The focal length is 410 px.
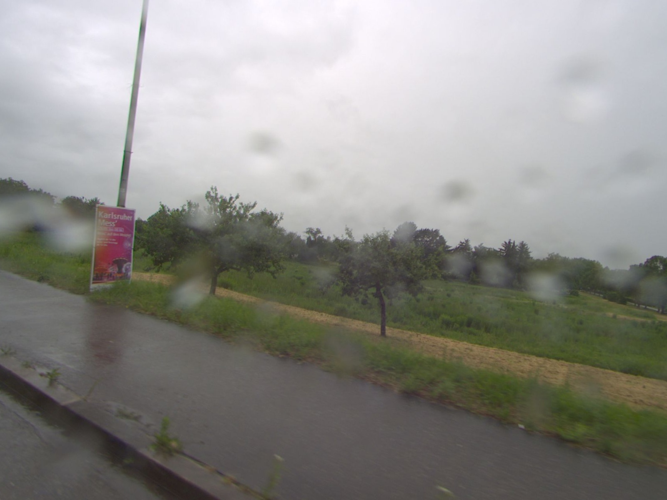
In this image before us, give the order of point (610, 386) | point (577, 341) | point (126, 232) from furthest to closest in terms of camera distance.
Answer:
point (577, 341) > point (610, 386) > point (126, 232)

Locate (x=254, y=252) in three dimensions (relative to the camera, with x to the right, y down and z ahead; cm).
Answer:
(-432, 14, 2301)

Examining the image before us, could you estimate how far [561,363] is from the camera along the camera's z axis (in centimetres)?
2176

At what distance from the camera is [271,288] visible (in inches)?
1580

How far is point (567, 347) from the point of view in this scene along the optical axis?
26.5 meters

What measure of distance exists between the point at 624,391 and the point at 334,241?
13.2 m

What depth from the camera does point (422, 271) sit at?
765 inches

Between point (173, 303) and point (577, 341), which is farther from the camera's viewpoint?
point (577, 341)

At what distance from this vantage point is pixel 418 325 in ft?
98.7

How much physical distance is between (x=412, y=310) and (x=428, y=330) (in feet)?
29.9

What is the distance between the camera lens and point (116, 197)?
8158 mm

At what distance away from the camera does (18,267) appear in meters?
10.4

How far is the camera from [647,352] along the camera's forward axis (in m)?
25.4

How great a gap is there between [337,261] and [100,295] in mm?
12197

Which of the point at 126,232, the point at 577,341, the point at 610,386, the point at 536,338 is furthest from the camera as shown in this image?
the point at 577,341

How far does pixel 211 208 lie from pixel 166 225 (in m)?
3.60

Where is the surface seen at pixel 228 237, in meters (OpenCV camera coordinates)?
(-5.60, -0.62, 22.51)

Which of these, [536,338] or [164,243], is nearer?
[164,243]

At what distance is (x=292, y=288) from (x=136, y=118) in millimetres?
34404

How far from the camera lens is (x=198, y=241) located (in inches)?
899

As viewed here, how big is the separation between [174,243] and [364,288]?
1066cm

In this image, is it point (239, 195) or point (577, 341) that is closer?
point (239, 195)

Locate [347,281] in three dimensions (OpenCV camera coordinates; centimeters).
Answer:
(70, 149, 2019)
